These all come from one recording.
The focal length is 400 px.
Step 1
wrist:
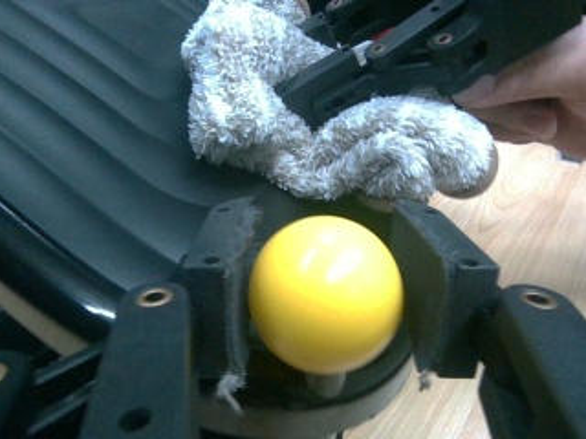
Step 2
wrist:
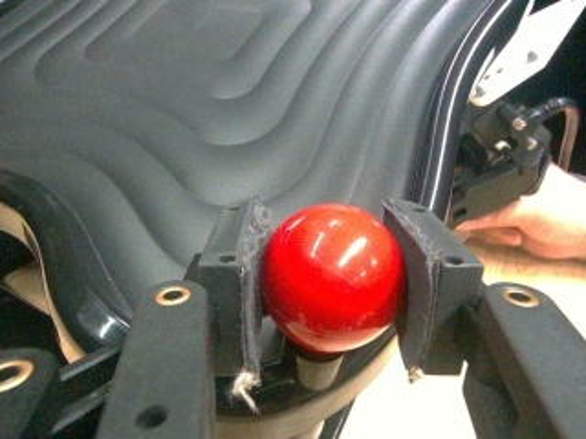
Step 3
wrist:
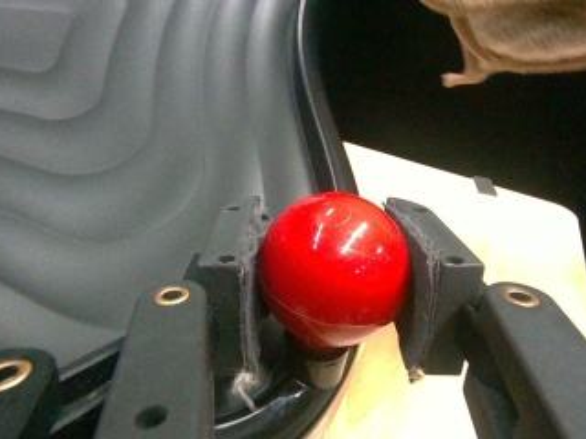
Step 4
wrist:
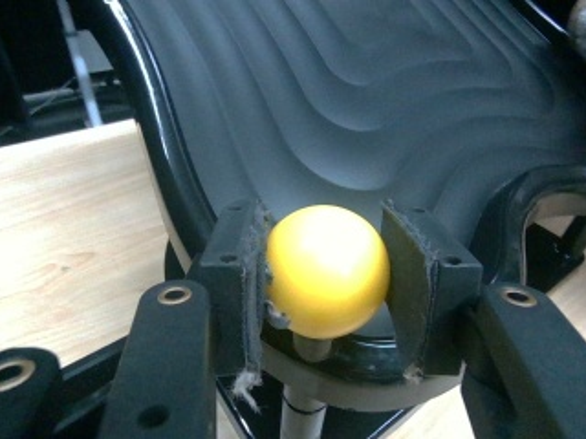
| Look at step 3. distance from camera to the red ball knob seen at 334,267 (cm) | 8.0 |
